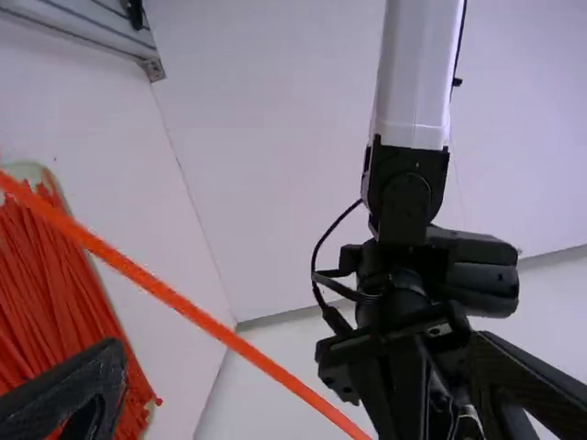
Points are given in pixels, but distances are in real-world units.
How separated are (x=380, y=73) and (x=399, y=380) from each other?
0.216 meters

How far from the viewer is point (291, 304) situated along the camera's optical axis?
0.915 meters

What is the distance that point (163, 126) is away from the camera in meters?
0.787

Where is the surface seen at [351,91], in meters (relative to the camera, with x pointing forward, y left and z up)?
(0.760, -0.121, 0.282)

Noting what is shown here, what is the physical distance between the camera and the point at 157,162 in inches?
28.24

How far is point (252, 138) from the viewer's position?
795mm

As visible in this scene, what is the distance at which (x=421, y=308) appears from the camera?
0.809ft

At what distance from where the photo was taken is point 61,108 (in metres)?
0.481

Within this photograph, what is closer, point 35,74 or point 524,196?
point 35,74

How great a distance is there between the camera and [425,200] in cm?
27.1

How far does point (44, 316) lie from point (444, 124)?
0.420 meters

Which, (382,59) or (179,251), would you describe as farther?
(179,251)

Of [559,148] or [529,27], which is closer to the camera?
[529,27]

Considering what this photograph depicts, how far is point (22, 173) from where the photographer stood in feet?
1.281

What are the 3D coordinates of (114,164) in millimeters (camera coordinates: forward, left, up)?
(571, 288, 95)

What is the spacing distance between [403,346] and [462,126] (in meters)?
0.689

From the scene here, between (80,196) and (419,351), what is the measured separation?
46.2 centimetres
